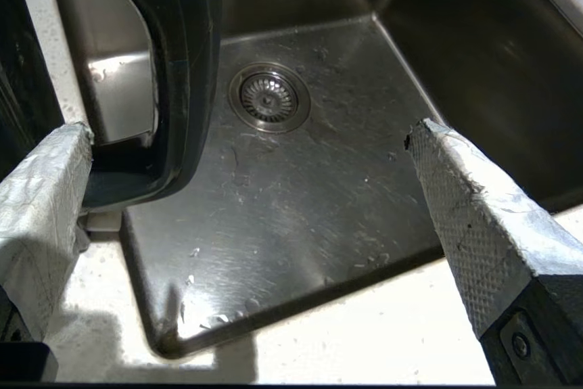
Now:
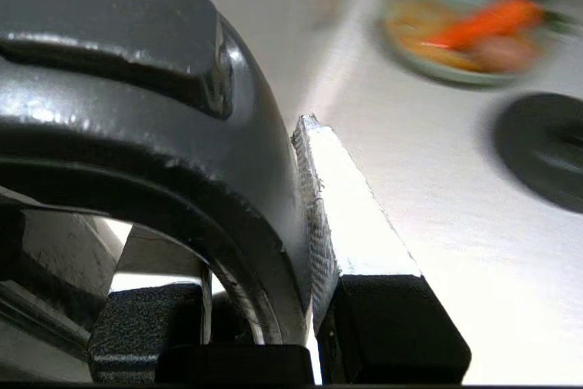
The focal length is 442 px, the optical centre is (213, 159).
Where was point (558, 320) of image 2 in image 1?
out of view
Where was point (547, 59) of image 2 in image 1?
out of view
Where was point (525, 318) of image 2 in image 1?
out of view
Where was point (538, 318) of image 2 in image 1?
out of view
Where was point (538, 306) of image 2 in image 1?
out of view
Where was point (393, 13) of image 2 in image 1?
out of view
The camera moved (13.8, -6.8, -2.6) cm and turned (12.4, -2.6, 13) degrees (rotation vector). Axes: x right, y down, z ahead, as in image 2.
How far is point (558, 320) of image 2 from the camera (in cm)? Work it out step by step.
Match in image 1: out of view, so can't triangulate
Depth ≈ 32.1 cm
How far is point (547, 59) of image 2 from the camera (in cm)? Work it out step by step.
Match in image 1: out of view, so can't triangulate
Depth ≈ 47.6 cm
